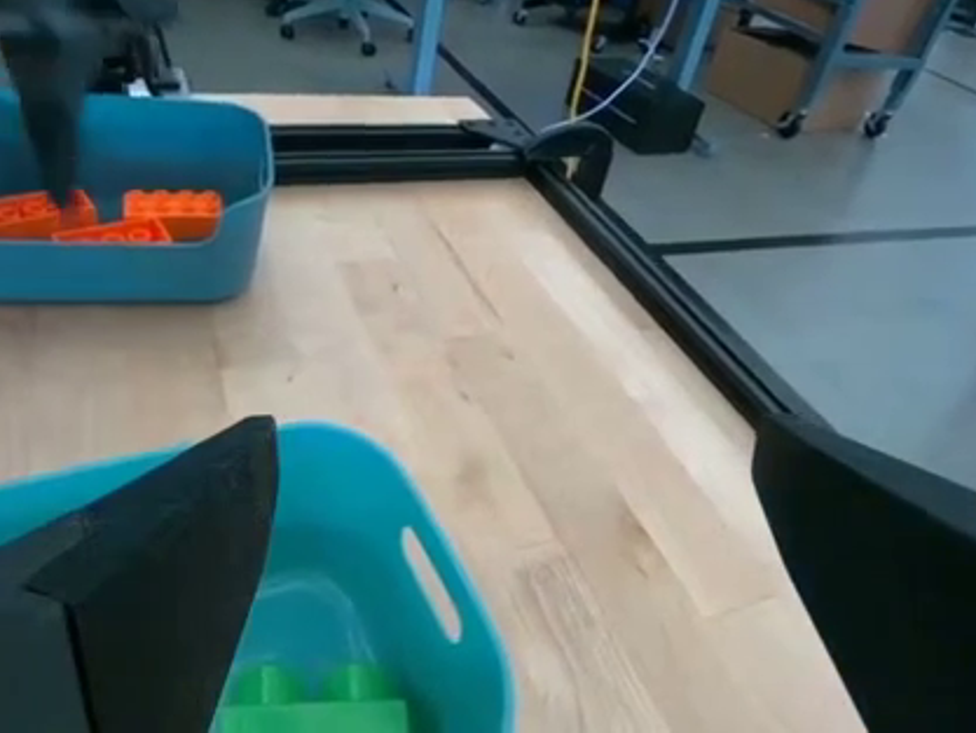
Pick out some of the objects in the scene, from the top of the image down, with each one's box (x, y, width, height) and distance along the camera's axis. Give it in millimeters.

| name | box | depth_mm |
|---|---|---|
| cardboard box | [704, 30, 185, 101] | 3576 |
| orange toy block | [124, 190, 98, 51] | 486 |
| orange toy block | [54, 220, 119, 24] | 472 |

